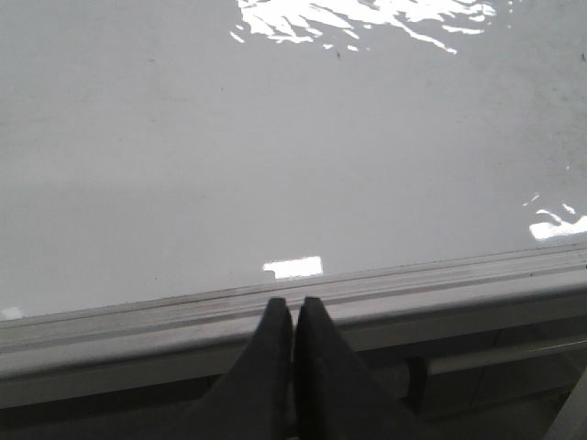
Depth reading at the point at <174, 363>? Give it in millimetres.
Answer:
Around 165 mm.
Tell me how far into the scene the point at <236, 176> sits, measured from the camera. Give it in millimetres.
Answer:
Around 182 mm.
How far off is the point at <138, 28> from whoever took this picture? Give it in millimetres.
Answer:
Around 181 mm.
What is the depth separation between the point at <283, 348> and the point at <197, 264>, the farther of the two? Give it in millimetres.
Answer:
Around 90 mm.
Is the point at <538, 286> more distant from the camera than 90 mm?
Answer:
Yes.
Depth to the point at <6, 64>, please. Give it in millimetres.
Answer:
Around 173 mm.
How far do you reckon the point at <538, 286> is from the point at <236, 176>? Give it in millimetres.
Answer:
Around 133 mm.
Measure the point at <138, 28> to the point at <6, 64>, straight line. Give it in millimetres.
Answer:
Around 51 mm.
